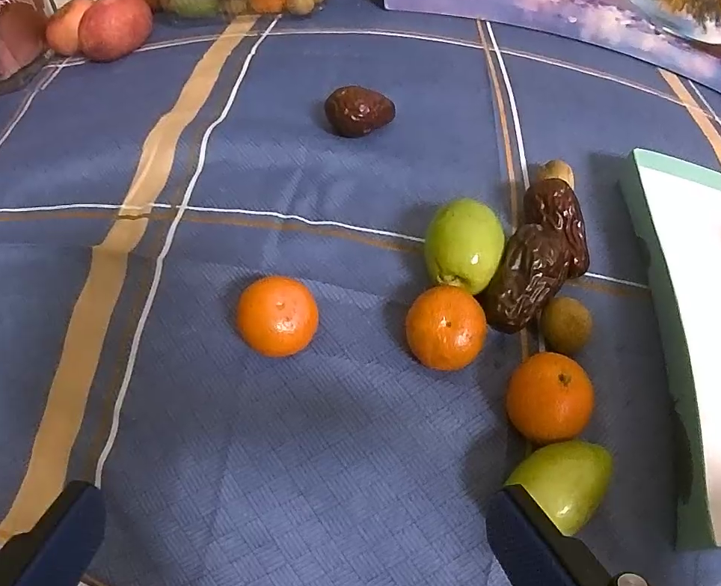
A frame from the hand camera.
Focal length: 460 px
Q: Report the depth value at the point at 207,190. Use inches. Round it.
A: Around 10 in.
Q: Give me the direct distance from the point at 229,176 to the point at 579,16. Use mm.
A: Just about 381 mm.
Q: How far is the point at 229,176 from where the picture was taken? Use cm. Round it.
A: About 27 cm from the camera.
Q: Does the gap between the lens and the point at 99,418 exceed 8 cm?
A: Yep
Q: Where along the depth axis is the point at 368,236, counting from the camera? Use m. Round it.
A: Approximately 0.24 m.
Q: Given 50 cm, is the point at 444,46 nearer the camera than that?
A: Yep
